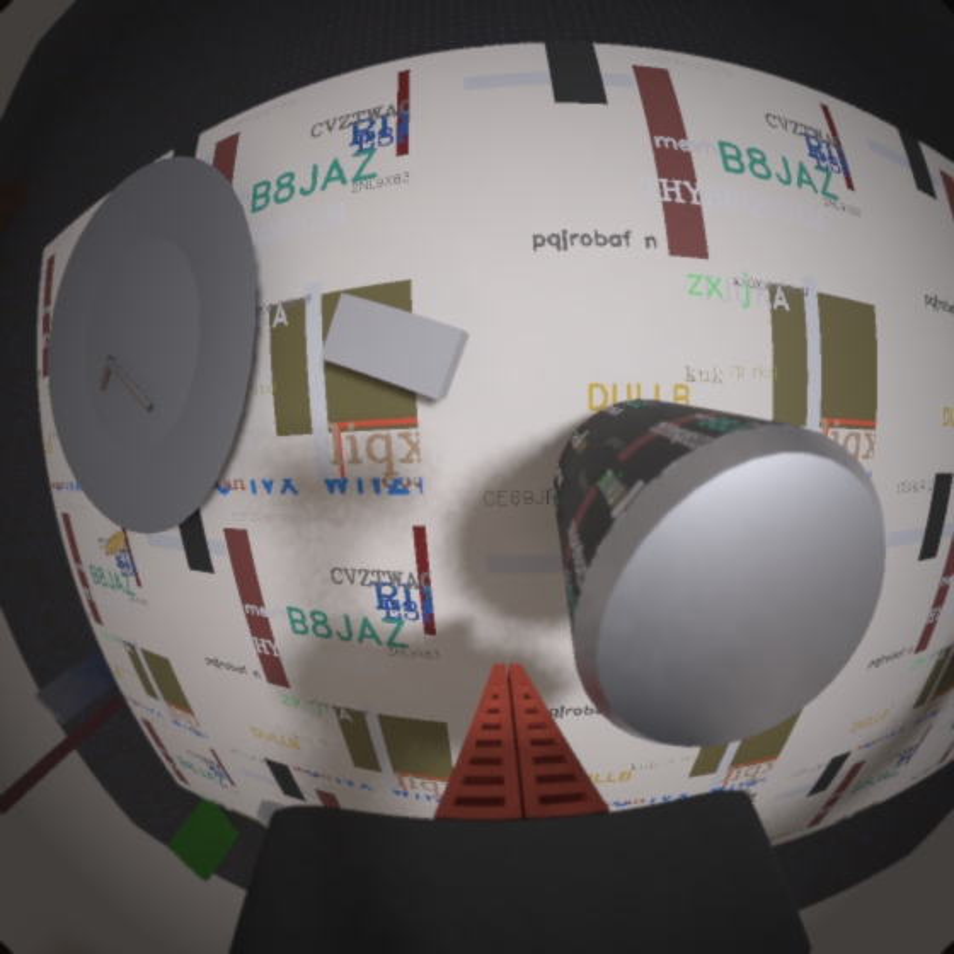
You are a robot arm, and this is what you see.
| the block distance from fingertips | 12.8 cm |
| gripper tip distance to the can | 9.3 cm |
| the plate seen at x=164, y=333 lateral displacement from the fingertips | left: 18.8 cm |
| point x=126, y=307 side relative to gripper (left/right) | left |
| the plate above/below tool axis (wrist cam) | up: 12.5 cm |
| gripper lateral delta to the plug | left: 26.8 cm |
| finger-to-point x=493, y=193 gap | 19.0 cm |
| lateral correction for point x=143, y=297 | left: 21.1 cm |
